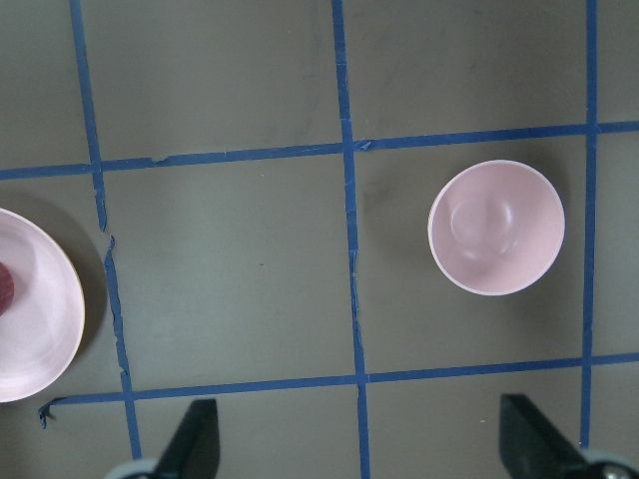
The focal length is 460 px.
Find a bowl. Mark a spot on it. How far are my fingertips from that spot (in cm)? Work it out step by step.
Where the fingertips would meet: at (356, 407), depth: about 16.0 cm
Bowl: at (495, 219), depth: about 45.1 cm
Forward = object depth - fingertip depth = 45.1 - 16.0 = 29.1 cm
Right of the fingertips: about 15.8 cm
Down from the fingertips: about -7.9 cm
Total distance = sqrt(forward^2 + right^2 + down^2) = sqrt(29.1^2 + 15.8^2 + (-7.9)^2) = 34.0 cm
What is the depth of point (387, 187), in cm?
45.1
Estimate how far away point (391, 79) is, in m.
0.43
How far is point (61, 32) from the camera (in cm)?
42.5
